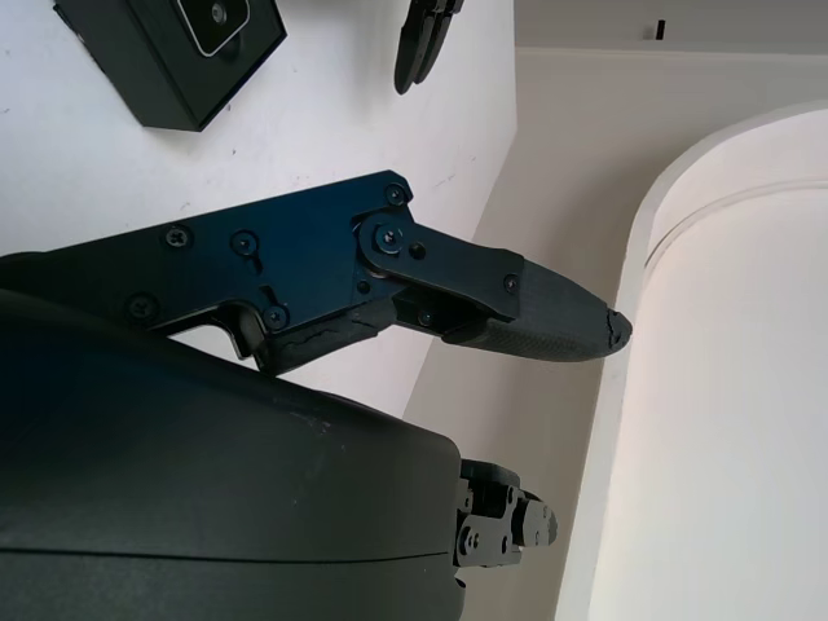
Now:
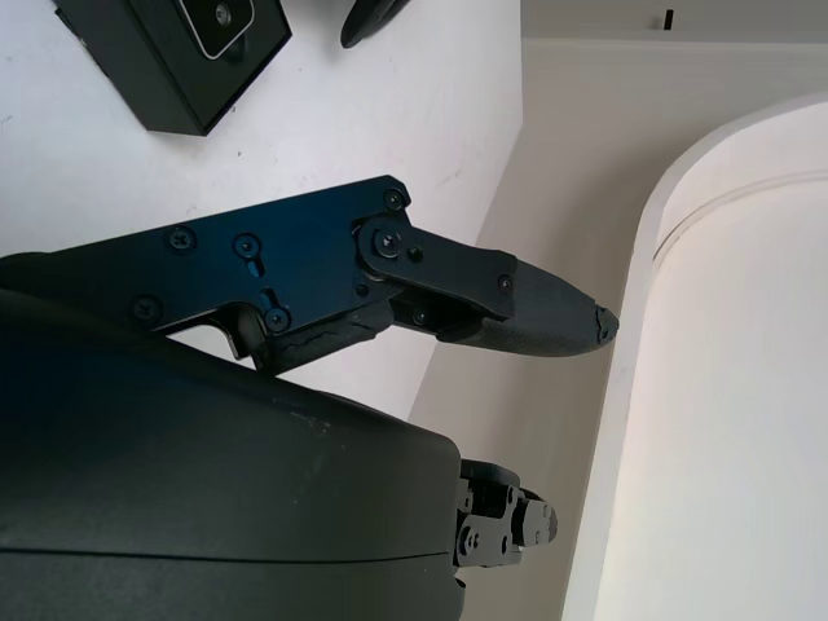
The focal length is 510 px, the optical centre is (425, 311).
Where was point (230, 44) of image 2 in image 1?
[226, 42]
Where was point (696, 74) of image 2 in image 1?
[689, 82]
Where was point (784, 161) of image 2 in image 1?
[774, 167]
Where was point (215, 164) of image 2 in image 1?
[210, 162]
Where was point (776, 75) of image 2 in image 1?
[767, 84]
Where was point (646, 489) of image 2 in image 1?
[638, 492]
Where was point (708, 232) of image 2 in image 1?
[700, 237]
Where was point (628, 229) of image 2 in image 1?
[621, 234]
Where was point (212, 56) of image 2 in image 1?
[208, 53]
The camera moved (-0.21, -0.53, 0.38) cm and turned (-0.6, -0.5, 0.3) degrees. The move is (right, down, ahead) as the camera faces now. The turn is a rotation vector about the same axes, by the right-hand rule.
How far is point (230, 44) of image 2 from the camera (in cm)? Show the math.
Match in image 1: (226, 42)
Lens distortion: small
Corrected for the turn = (226, 42) rotated by (0.6, 0.5, -0.3) degrees = (229, 37)
Disparity in y = 37 - 44 = -7 px, too small to triangulate
Depth ~ 23.7 cm
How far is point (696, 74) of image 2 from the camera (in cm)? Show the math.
Match in image 1: (689, 82)
Lens distortion: small
Corrected for the turn = (689, 82) rotated by (0.6, 0.5, -0.3) degrees = (695, 73)
Disparity in x = 695 - 696 = -1 px, too small to triangulate
Depth ~ 144.9 cm
